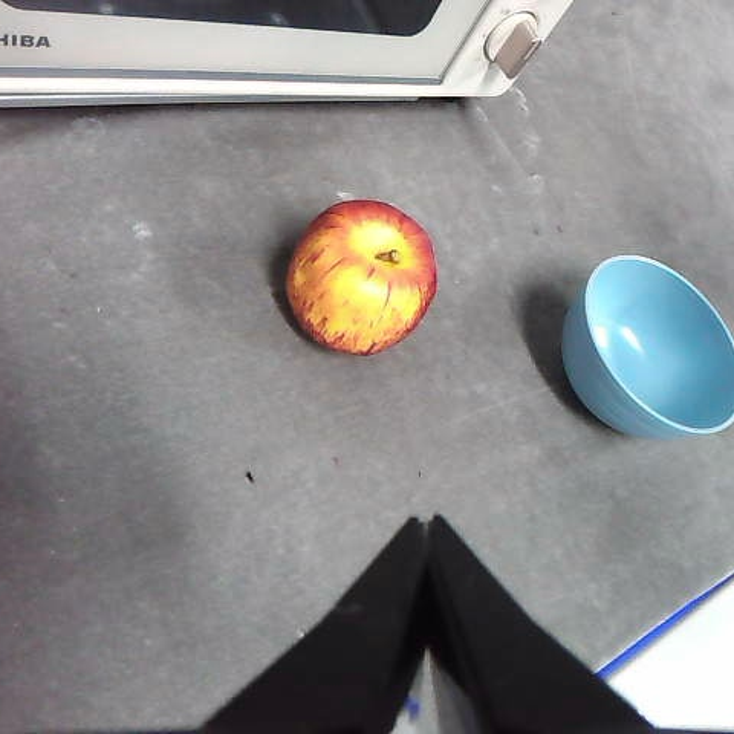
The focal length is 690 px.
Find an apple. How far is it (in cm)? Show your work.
Location: (363, 266)
Endpoints: (327, 346), (396, 208)
Size in pixels = sqrt((396 - 327)^2 + (346 - 208)^2) = 154 px
Actual size: about 7.8 cm
Depth = focal length * actual size / size in pixels = 690 * 7.8 / 154 = 34.9 cm
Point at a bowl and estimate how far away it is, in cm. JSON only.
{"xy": [652, 360], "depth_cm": 47.5}
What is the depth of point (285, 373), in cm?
35.3
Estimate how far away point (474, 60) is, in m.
0.453
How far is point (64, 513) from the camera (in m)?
0.278
